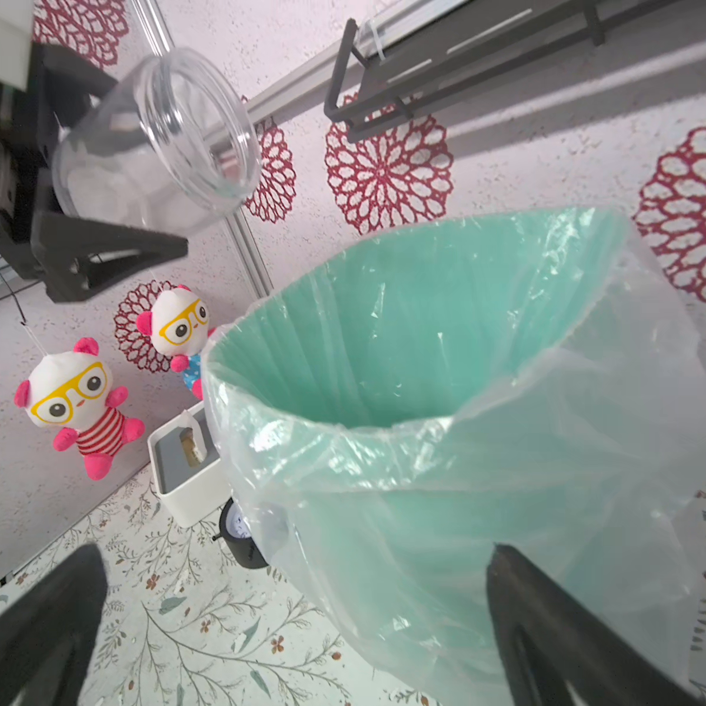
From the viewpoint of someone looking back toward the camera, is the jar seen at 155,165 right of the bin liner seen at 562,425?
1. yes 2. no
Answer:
1
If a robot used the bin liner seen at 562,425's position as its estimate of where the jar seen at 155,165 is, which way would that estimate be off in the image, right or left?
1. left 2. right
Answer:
2
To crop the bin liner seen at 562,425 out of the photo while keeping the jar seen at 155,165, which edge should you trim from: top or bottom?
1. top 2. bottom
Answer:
2
